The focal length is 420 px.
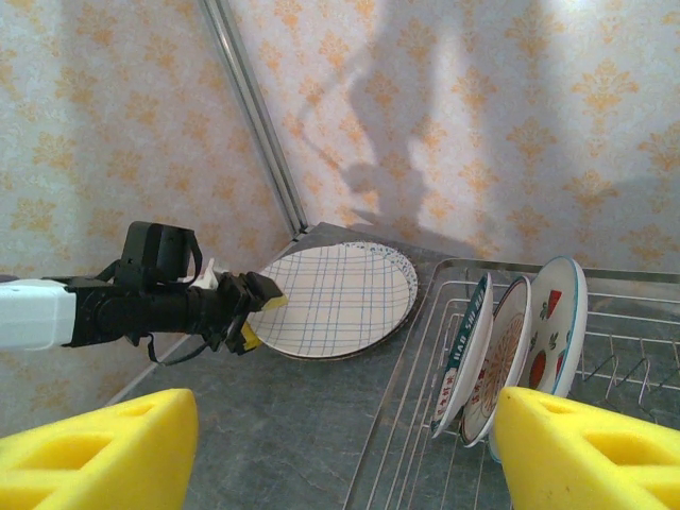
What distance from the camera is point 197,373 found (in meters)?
0.646

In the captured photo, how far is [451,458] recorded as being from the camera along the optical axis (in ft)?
1.484

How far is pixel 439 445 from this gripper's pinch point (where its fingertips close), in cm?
43.1

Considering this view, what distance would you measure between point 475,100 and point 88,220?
0.580 m

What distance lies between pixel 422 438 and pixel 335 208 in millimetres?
487

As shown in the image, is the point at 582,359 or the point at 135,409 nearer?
the point at 135,409

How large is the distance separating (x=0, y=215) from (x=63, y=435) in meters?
0.627

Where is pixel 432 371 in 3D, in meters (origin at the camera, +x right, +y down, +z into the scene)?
(0.116, 0.157, 0.544)

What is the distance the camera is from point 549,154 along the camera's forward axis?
506 mm

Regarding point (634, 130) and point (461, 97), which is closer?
point (634, 130)

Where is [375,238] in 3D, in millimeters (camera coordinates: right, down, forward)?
(60, -25, 803)

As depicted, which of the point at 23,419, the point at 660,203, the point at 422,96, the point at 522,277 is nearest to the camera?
the point at 522,277

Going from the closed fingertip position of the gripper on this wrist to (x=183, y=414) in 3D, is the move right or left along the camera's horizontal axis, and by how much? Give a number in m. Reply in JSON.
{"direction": "left", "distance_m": 0.034}

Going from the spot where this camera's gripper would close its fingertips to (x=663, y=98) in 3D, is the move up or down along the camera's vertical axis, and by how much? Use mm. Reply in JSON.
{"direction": "up", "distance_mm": 185}

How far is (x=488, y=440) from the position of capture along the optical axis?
0.454m

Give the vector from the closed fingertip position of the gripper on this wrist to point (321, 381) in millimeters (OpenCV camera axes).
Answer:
(-32, 145, 481)

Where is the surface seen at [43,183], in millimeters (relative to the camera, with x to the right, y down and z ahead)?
(-416, -94, 568)

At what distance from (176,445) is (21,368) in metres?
0.688

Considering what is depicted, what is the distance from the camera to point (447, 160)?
605 millimetres

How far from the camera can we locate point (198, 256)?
1.631ft

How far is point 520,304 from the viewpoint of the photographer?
426 mm

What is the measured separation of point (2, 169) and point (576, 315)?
67.4 centimetres

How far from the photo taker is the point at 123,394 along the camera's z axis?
0.653m

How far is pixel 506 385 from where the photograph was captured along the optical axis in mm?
335

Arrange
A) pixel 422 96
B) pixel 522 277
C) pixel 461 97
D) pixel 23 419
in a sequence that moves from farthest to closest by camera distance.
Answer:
1. pixel 23 419
2. pixel 422 96
3. pixel 461 97
4. pixel 522 277

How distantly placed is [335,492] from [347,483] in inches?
0.64

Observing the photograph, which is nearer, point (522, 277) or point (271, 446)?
point (522, 277)
